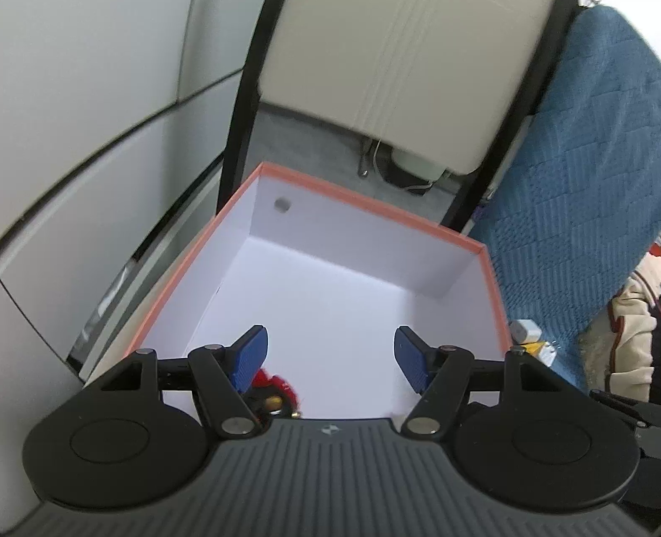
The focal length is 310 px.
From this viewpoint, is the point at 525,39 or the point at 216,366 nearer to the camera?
the point at 216,366

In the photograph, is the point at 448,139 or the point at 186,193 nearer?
the point at 448,139

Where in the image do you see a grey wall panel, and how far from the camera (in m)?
(80,121), 0.220 m

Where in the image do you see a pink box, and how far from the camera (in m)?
[365,202], 0.380 m

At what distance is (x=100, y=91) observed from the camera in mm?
226

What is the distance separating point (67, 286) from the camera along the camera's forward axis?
0.966ft

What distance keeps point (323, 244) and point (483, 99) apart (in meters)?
0.29

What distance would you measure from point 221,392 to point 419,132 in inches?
14.87

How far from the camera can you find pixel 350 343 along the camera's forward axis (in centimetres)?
37.7

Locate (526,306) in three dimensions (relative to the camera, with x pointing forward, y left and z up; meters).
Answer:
(0.470, -0.342, -0.069)

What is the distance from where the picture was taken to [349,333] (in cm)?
38.5

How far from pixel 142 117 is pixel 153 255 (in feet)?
0.92

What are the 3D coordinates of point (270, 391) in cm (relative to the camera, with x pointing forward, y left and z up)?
(22.0, 4.5, -9.2)

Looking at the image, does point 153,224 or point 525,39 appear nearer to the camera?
point 525,39

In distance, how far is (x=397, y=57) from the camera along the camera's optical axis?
307mm

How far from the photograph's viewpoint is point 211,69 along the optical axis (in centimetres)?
44.1

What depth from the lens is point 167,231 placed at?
57.3cm

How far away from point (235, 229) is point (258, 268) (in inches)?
2.77

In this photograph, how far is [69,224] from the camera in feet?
0.88
